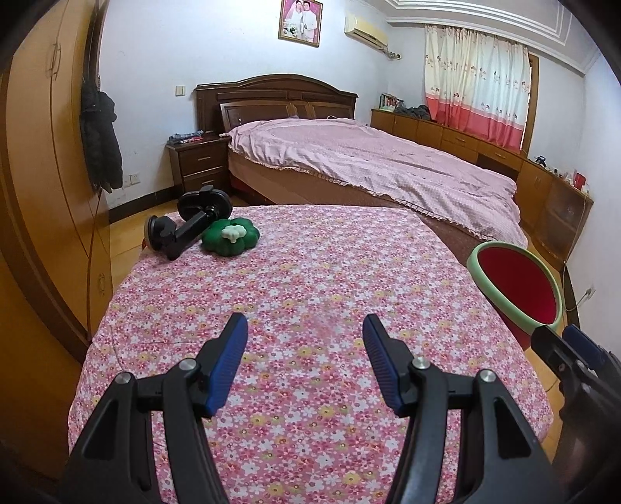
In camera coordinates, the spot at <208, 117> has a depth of 64.6 in.
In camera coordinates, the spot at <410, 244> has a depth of 15.9 in.
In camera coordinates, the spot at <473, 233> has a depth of 26.7 in.
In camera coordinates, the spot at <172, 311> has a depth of 10.0 in.
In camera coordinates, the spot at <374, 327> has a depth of 4.0 in.
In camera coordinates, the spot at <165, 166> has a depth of 63.7 in.
